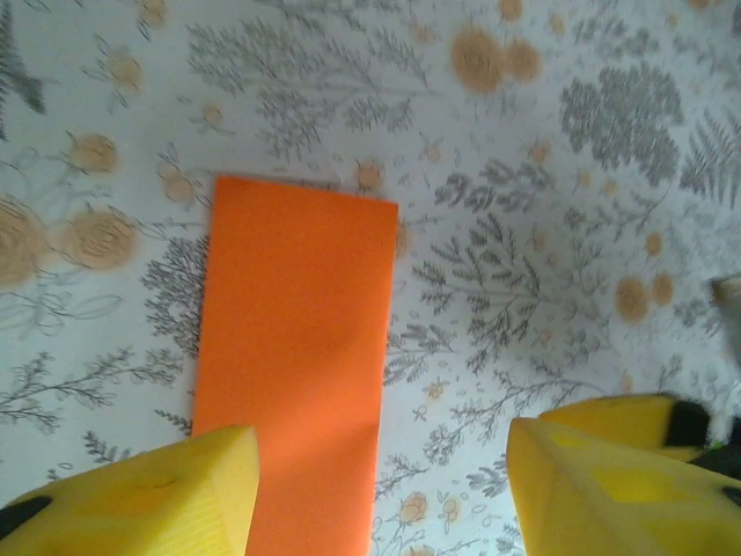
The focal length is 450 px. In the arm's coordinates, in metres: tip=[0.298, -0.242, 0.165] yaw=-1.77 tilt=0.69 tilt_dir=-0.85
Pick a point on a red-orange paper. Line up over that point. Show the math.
Red-orange paper: at (302, 257)
Where the gripper would land: (249, 369)
Gap right in the image ≈ 0.026 m
Gap up in the image ≈ 0.056 m
Image right, in the arm's axes = (cos(yaw), sin(yaw)) = (cos(-1.77), sin(-1.77)) = (-0.198, -0.980)
Image up, in the arm's axes = (-sin(yaw), cos(yaw)) = (0.980, -0.198)
Move = gap right × image right + gap up × image up = 0.026 × (-0.198, -0.980) + 0.056 × (0.980, -0.198) = (0.050, -0.037) m
Target = tip + move = (0.298, -0.242) + (0.050, -0.037) = (0.348, -0.279) m
Distance to move = √(0.050² + (-0.037)²) = 0.062 m
Lined up before the move (within 0.02 m)? 0.062 ≥ 0.02, so no
